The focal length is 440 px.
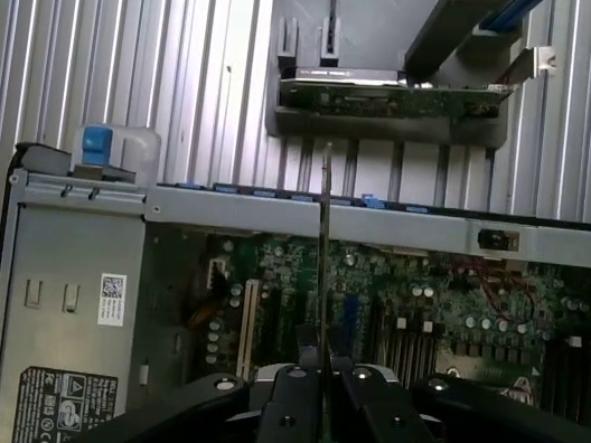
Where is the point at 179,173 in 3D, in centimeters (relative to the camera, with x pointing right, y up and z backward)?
(-10.2, 4.2, -38.4)

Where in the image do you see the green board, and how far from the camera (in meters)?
(431,309), 0.360 meters

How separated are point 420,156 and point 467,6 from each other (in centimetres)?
14.8

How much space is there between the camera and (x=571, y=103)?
38.3 centimetres

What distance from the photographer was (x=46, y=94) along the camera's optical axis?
386 millimetres

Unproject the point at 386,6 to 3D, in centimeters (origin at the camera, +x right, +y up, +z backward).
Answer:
(7.9, 18.7, -37.8)

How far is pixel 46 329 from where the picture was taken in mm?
217

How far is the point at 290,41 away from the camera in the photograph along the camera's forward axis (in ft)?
1.197

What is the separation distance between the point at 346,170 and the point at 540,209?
0.169m

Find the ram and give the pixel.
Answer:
(326, 218)

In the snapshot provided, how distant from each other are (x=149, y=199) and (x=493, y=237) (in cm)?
16.8

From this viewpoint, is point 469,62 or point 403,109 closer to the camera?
point 403,109

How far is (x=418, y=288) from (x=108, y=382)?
23.7 cm

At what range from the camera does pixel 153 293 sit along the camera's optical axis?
0.800 ft

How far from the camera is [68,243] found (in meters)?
0.218

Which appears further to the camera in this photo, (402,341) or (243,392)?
(402,341)

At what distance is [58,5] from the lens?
0.389m

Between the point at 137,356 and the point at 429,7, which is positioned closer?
the point at 137,356

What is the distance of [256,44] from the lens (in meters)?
0.387
